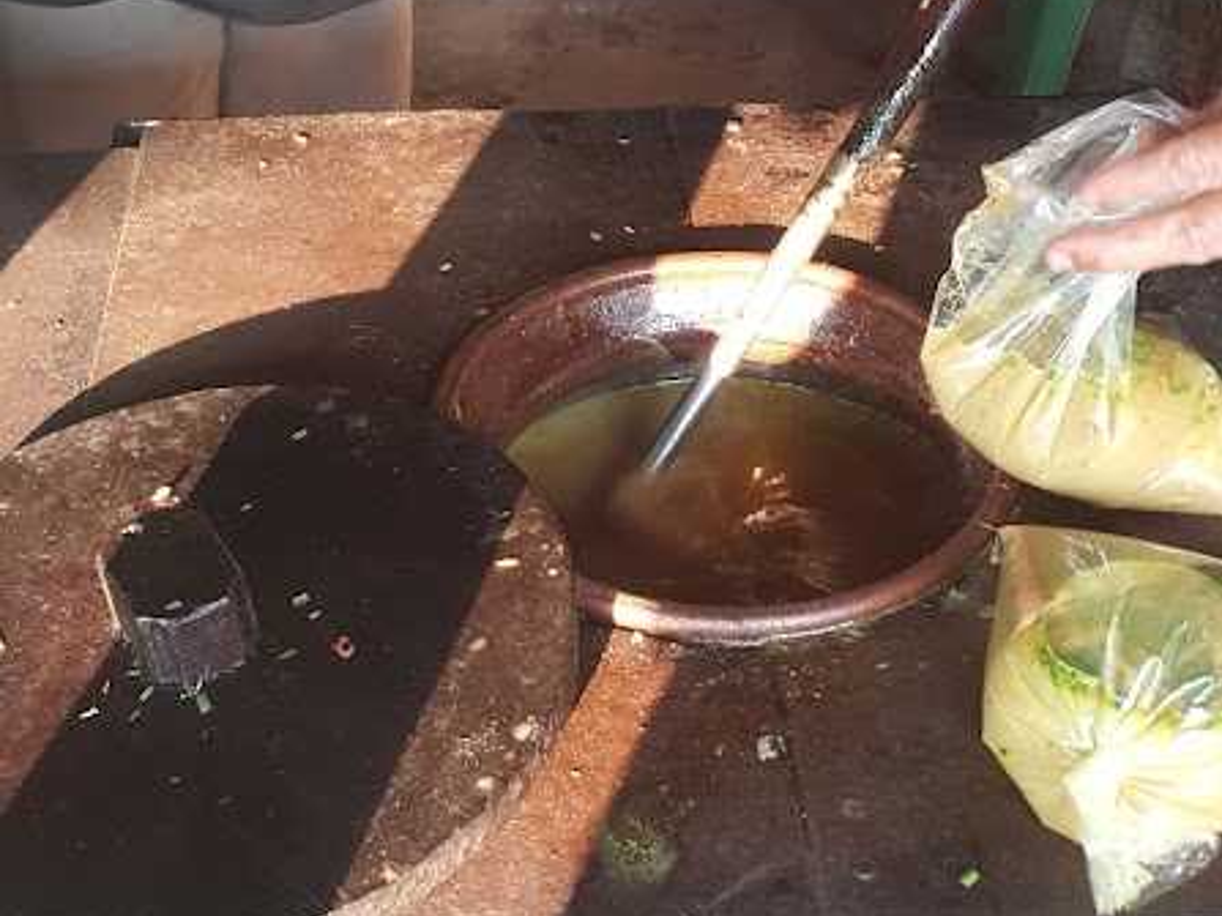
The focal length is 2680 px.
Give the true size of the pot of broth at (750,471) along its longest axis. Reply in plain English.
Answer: Around 32 centimetres long.
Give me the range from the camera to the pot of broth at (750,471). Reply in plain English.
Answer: Somewhere near 151 centimetres.
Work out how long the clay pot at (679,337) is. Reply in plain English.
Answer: It measures roughly 31 centimetres.
